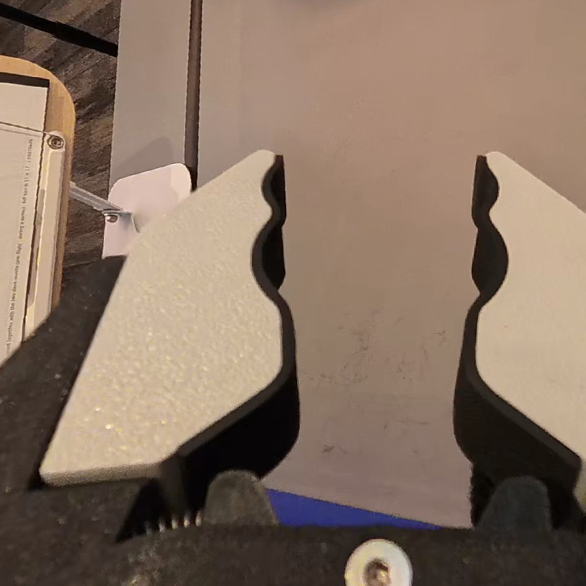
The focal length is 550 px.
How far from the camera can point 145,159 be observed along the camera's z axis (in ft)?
2.14

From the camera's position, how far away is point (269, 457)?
0.267 ft

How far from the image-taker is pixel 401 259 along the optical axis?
394 mm

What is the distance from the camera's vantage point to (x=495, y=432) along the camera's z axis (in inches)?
2.81

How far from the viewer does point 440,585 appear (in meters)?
0.05
